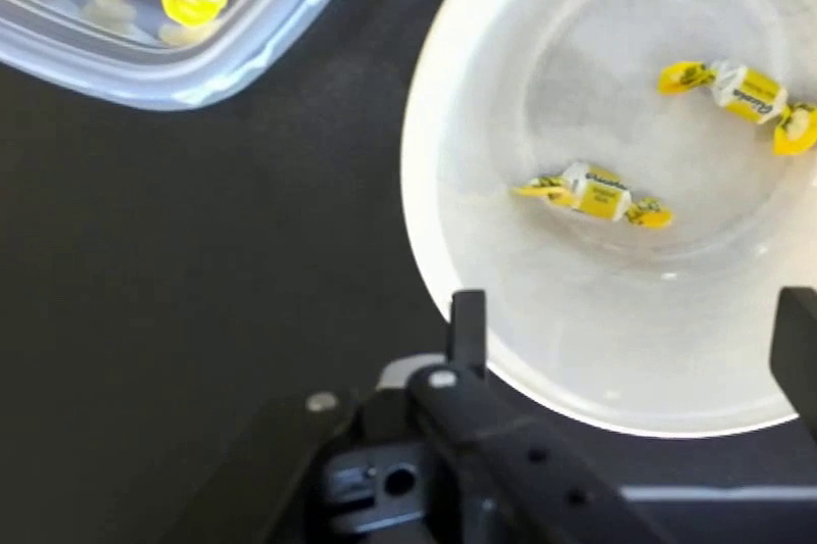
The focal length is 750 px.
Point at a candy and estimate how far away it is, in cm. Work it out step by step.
Location: (585, 191)
Endpoints: (541, 175), (672, 213)
Size in the image = √((672 − 541)² + (213 − 175)²) = 136 px
Actual size ≈ 4.8 cm
Depth = focal length × actual size ÷ size in the image = 750 × 4.8 ÷ 136 = 26.5 cm
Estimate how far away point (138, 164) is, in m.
0.27
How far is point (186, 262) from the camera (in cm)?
28.1
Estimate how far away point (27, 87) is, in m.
0.26
